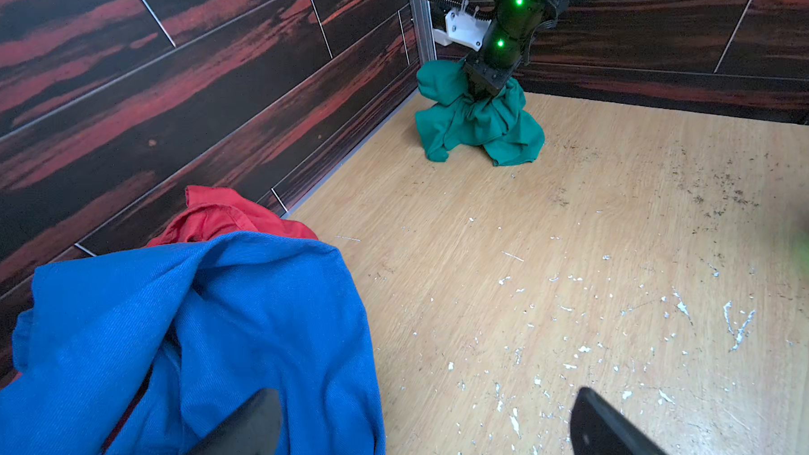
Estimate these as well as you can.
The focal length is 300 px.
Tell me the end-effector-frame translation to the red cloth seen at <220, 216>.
Left 21.8 cm / down 5.3 cm / forward 25.6 cm.
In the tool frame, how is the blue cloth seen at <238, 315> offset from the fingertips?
Left 17.9 cm / down 12.5 cm / forward 18.3 cm.
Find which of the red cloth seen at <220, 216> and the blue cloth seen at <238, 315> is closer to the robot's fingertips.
The blue cloth.
